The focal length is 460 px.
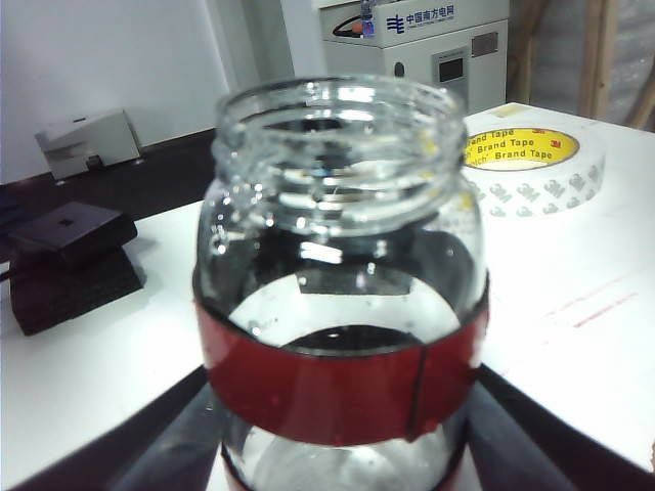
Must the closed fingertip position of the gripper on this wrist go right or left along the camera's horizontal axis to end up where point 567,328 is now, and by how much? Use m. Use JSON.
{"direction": "right", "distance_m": 0.112}

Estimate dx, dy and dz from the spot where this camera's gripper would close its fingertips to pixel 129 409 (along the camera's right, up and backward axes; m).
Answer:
(-0.080, -0.035, -0.109)

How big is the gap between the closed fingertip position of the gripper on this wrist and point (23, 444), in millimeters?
166

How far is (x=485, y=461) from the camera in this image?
73 mm

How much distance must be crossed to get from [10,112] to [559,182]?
11.245 ft

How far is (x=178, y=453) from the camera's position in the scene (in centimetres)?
8.2

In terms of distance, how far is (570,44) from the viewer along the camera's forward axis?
1.49 m

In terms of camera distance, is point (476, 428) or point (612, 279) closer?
point (476, 428)

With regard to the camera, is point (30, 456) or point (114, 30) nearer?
point (30, 456)

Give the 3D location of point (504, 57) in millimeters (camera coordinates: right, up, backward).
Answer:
(544, 596, -1492)

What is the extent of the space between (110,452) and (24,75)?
3460 millimetres

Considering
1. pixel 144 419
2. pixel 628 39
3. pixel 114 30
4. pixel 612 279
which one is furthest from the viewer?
pixel 114 30

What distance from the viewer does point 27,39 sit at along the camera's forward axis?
274.2 centimetres

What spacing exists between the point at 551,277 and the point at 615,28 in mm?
1499

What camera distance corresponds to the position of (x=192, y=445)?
8.6 centimetres

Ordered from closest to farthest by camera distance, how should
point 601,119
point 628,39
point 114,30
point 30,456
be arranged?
1. point 30,456
2. point 628,39
3. point 601,119
4. point 114,30

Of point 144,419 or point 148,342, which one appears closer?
point 144,419

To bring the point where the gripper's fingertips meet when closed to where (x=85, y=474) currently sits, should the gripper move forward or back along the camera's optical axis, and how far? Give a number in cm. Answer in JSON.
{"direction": "back", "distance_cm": 3.1}

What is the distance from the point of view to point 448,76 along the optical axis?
1431 millimetres

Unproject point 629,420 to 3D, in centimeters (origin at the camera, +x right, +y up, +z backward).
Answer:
(10.4, -6.2, -16.4)

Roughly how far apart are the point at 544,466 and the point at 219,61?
138.81 inches

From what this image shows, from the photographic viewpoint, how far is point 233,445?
0.09 m

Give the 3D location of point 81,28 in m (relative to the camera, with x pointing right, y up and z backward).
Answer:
(-1.529, 1.315, -2.833)

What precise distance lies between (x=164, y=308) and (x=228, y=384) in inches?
8.10

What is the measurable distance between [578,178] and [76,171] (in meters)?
3.31

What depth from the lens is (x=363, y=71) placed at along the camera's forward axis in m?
1.48

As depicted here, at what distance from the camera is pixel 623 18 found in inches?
53.87
